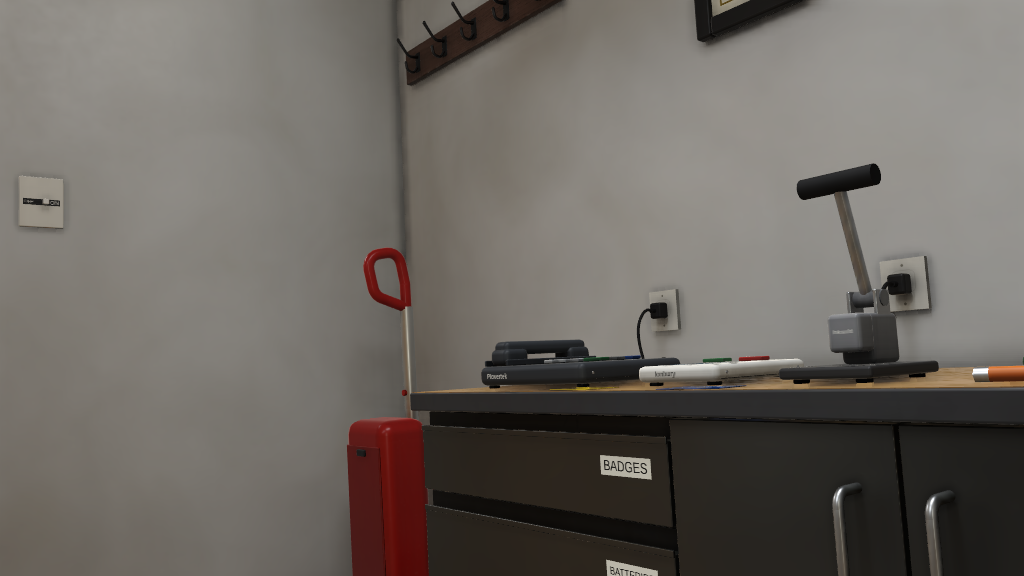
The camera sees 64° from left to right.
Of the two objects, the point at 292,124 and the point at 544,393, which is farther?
the point at 292,124

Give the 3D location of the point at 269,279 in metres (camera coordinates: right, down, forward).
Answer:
(-0.647, -0.023, 2.197)

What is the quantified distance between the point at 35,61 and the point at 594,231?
1.348 meters

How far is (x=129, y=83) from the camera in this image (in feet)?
6.654

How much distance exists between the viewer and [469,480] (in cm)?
126.5

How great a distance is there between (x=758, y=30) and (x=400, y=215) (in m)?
1.270

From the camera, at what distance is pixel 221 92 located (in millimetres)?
2169

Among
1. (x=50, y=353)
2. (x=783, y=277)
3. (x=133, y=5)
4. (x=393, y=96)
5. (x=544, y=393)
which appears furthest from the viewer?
(x=393, y=96)

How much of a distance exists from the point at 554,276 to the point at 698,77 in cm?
56.9

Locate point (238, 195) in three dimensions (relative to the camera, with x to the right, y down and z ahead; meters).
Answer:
(-0.720, -0.244, 2.169)

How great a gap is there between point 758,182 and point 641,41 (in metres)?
0.438

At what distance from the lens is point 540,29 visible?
6.535ft

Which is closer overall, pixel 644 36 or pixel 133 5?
pixel 644 36

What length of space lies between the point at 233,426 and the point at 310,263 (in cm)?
48.1

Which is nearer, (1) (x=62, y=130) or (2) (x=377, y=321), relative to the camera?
(1) (x=62, y=130)

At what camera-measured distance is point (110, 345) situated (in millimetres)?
1940

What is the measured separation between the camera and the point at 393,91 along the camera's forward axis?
8.204 ft

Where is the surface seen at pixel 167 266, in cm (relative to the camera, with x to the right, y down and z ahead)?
(-85.3, -5.3, 203.8)

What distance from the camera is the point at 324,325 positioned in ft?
7.483

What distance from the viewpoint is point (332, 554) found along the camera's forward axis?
2.226m

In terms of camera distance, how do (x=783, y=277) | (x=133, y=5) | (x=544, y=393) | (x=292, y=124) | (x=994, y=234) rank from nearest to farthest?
(x=544, y=393) < (x=994, y=234) < (x=783, y=277) < (x=133, y=5) < (x=292, y=124)

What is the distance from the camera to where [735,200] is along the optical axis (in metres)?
1.537

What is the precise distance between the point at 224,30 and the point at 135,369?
0.918m
